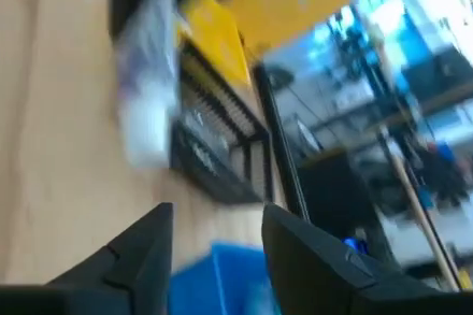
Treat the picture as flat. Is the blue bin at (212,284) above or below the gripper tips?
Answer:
Below
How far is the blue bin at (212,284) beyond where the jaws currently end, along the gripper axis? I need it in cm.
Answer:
About 7.9 centimetres
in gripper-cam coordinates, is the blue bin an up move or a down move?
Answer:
Down
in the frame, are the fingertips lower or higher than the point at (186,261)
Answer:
Higher
